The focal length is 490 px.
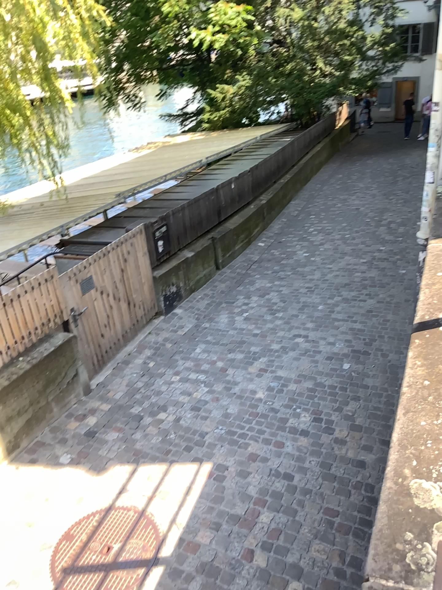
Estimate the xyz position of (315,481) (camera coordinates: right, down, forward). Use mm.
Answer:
(680, 1368, 3562)

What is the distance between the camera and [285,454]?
12.7 feet

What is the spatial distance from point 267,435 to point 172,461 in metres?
0.80

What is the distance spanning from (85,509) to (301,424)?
184 centimetres

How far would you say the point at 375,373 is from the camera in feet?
15.4

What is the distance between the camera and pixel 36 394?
13.9ft

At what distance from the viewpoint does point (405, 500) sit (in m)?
1.49

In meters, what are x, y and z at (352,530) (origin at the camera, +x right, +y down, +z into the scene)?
(0.84, 1.52, 3.15)

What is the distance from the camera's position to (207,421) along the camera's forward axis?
14.2 feet

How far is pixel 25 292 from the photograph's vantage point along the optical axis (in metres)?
4.12

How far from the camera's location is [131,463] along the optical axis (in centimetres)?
394

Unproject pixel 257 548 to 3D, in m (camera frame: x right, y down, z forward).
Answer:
(0.23, 1.61, 3.10)

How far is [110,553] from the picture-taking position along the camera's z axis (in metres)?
3.15

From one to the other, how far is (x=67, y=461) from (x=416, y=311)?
9.95ft

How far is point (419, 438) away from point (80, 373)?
12.3 ft

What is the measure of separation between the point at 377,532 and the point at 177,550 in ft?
6.80

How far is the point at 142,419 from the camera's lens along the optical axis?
4.43 m
